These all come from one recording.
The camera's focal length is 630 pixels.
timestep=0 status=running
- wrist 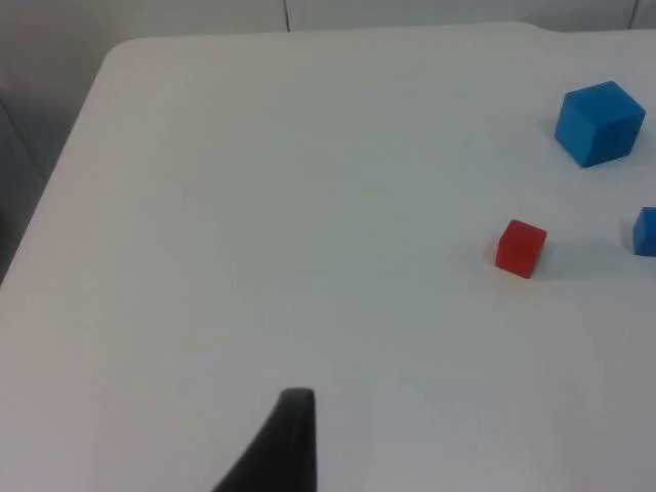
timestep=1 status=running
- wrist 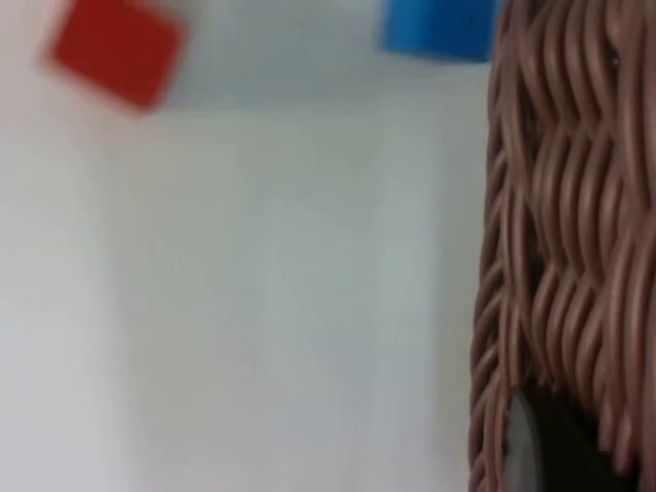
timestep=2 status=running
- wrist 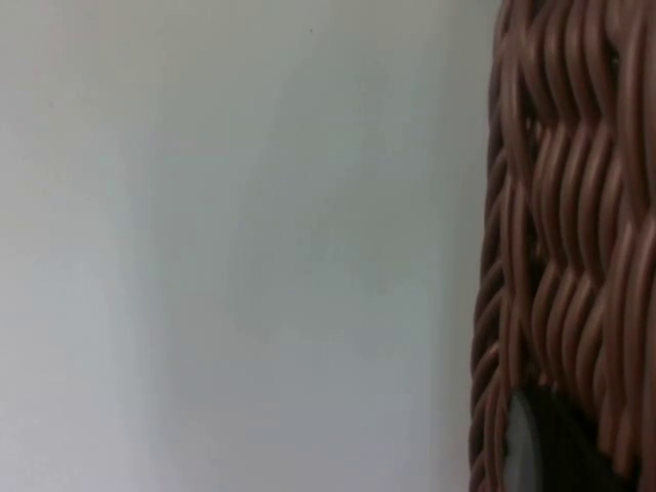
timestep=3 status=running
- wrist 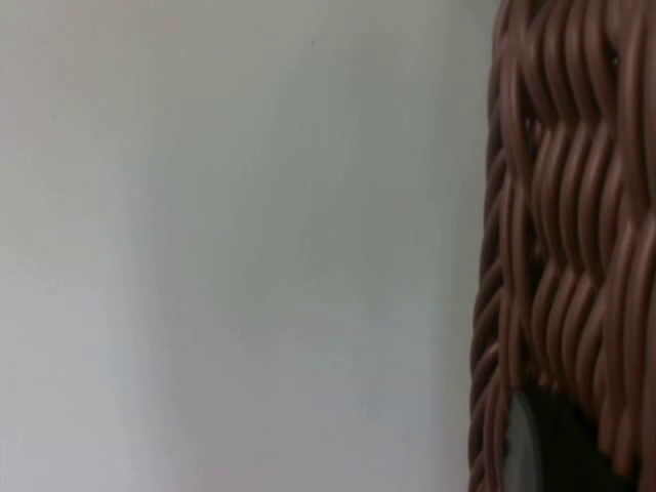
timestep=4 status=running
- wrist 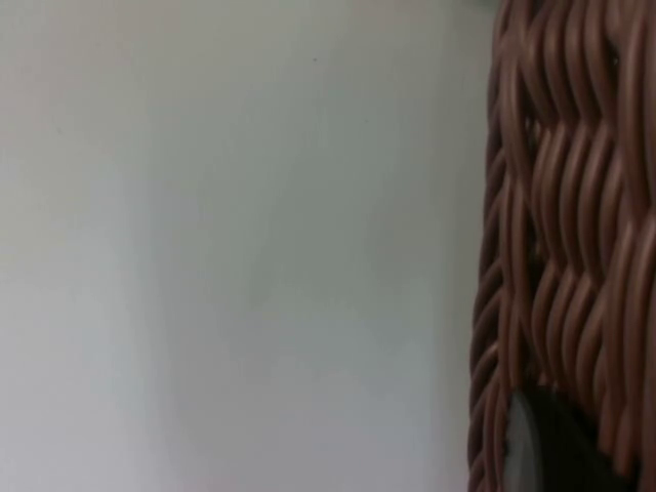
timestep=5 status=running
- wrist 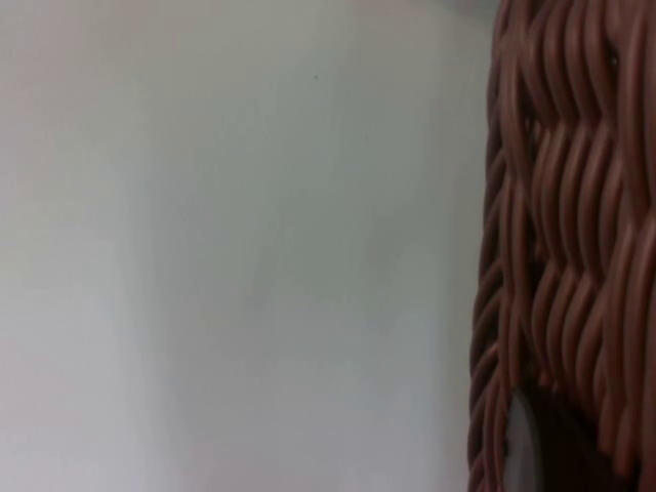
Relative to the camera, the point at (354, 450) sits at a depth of 26 centimeters.
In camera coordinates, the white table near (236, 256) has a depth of 23 centimeters.
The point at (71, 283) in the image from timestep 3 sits 20 centimeters from the camera.
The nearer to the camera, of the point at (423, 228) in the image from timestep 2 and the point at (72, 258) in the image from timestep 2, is the point at (72, 258) in the image from timestep 2.
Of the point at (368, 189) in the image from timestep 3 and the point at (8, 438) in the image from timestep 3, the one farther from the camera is the point at (368, 189) in the image from timestep 3.
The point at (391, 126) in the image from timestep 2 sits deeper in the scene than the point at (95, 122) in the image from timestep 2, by 4 centimeters.
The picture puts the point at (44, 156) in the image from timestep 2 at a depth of 19 centimeters.
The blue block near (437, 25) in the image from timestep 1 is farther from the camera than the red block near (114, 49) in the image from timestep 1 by 4 centimeters.
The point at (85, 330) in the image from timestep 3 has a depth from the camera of 21 centimeters.
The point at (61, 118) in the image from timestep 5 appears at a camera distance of 20 centimeters.
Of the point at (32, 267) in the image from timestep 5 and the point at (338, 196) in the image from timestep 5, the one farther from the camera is the point at (338, 196) in the image from timestep 5.
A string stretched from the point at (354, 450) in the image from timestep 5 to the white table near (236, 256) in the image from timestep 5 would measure 10 centimeters.
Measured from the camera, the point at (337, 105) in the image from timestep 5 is 23 centimeters away.
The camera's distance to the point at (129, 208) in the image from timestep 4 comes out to 21 centimeters.
